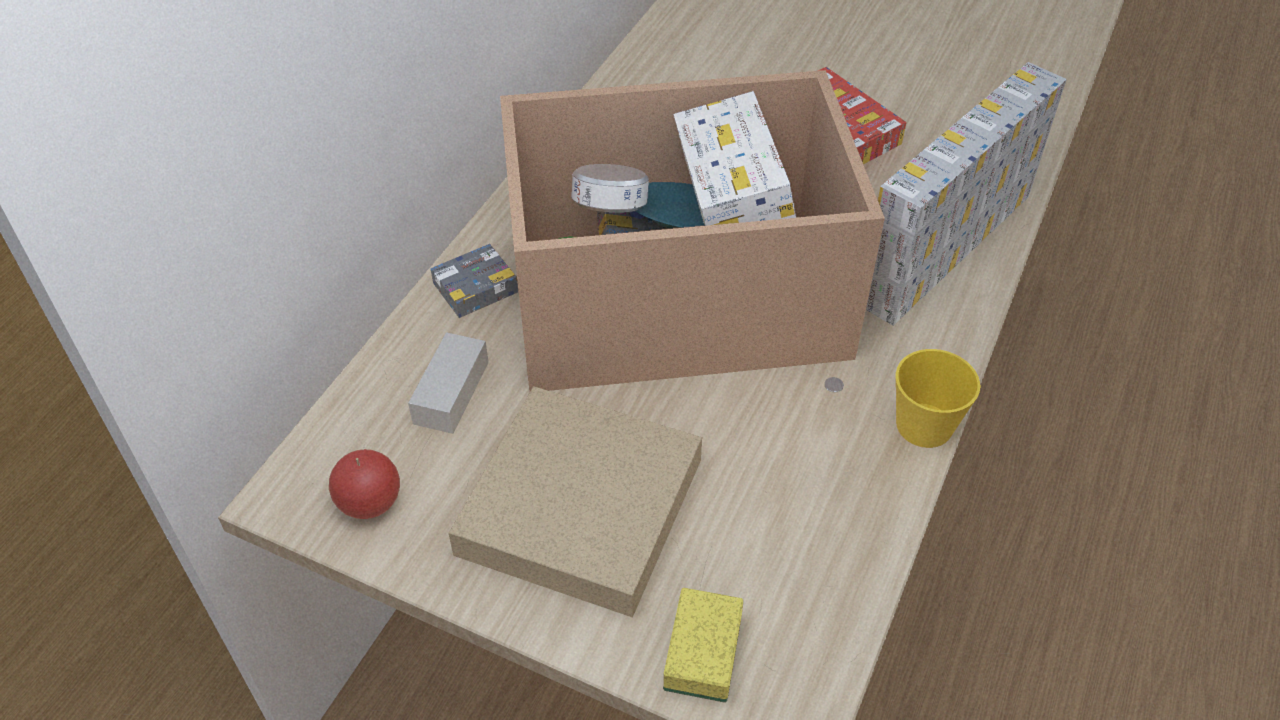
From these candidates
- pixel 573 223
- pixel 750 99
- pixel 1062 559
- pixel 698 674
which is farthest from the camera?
pixel 1062 559

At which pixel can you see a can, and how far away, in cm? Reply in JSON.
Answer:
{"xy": [609, 188], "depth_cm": 128.7}

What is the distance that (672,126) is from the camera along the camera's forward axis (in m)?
1.40

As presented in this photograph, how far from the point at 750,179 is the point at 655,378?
0.26 metres

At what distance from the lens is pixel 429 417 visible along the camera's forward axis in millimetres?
1300

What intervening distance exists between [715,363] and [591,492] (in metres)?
0.24

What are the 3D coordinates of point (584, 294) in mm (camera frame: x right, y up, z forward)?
(-58, 69, 1243)

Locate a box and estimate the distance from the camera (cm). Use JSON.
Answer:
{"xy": [578, 500], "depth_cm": 120.0}

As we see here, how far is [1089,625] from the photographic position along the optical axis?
1.90 m

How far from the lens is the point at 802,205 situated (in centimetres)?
151.2

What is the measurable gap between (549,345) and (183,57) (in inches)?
18.21

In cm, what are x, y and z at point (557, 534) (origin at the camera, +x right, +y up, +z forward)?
(-8.2, -17.2, 117.3)

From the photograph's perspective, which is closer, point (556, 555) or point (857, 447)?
point (556, 555)

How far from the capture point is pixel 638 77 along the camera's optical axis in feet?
5.74

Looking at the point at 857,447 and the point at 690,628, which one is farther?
the point at 857,447

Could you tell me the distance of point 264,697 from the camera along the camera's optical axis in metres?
1.61

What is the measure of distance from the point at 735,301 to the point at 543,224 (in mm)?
326

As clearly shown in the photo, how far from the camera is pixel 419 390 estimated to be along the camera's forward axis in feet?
4.27

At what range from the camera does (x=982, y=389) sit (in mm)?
2221
